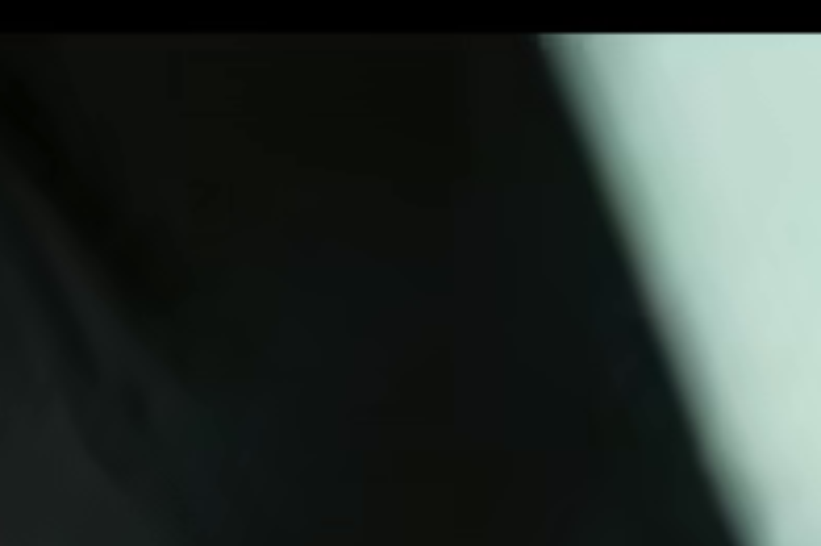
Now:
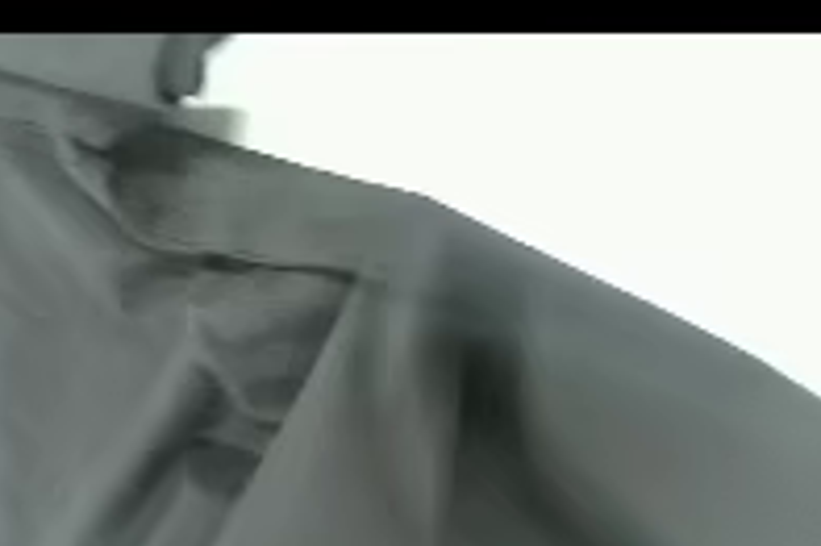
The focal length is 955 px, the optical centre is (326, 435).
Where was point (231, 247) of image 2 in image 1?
out of view
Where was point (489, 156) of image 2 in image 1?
out of view
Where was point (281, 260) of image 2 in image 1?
out of view
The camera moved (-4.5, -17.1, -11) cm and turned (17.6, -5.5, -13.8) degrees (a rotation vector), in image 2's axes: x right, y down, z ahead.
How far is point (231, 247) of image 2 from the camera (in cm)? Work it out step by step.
Match in image 1: out of view, so can't triangulate
Estimated depth ≈ 31.2 cm
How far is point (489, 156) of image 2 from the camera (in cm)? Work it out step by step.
Match in image 1: out of view, so can't triangulate
Estimated depth ≈ 25.8 cm
